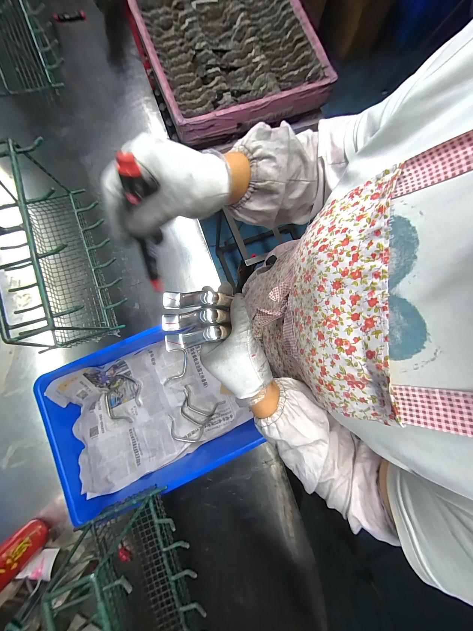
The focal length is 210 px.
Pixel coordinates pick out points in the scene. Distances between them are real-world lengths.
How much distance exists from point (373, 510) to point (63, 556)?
0.89m

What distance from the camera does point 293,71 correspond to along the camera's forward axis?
0.68 metres

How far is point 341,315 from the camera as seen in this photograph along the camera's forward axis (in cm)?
17.8

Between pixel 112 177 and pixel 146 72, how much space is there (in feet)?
3.64

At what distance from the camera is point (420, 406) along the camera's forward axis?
14.1 centimetres

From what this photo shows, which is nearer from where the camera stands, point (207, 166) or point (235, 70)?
point (207, 166)

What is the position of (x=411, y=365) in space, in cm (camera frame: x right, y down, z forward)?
(12.2, 3.5, 14.5)

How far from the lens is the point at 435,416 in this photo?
0.14 meters

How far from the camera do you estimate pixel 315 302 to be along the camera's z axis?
0.20 metres

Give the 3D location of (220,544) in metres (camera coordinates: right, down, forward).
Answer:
(-0.049, 0.685, 0.623)

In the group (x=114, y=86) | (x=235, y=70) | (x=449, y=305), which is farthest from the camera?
(x=114, y=86)

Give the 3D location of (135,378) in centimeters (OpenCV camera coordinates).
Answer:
(-29.9, 18.6, 61.3)

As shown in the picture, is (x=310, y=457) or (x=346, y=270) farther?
(x=310, y=457)

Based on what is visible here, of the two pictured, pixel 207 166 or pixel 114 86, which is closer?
pixel 207 166

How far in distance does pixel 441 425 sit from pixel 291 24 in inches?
44.08

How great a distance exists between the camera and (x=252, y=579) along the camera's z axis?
2.076 feet

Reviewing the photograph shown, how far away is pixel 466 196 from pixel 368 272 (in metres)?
0.07

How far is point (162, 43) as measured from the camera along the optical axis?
69.1cm

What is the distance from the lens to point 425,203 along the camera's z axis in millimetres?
151

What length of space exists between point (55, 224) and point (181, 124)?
466mm

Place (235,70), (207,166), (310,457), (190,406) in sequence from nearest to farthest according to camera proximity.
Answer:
(207,166)
(310,457)
(190,406)
(235,70)

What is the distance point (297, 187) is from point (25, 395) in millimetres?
926

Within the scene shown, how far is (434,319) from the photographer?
141 millimetres
